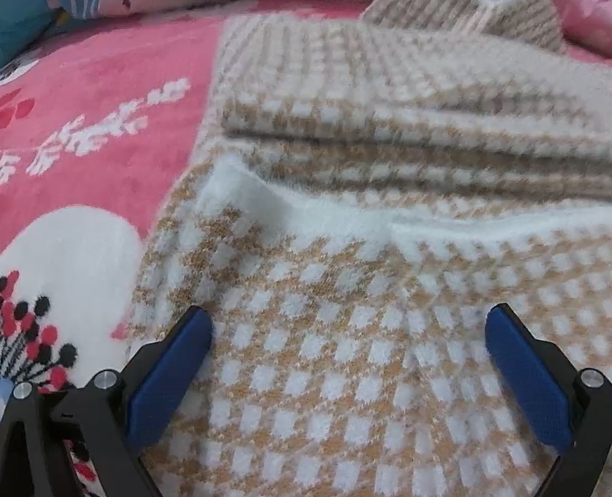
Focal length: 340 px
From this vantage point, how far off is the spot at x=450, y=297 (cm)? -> 11.0 cm
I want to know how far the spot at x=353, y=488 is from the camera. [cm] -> 8.8 cm
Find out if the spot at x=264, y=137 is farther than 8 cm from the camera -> yes
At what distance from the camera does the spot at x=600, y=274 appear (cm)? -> 9.9 cm
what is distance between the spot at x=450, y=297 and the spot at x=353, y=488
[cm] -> 7.4 cm
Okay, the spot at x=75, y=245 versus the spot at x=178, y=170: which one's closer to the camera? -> the spot at x=75, y=245
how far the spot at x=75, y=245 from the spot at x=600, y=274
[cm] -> 24.1 cm
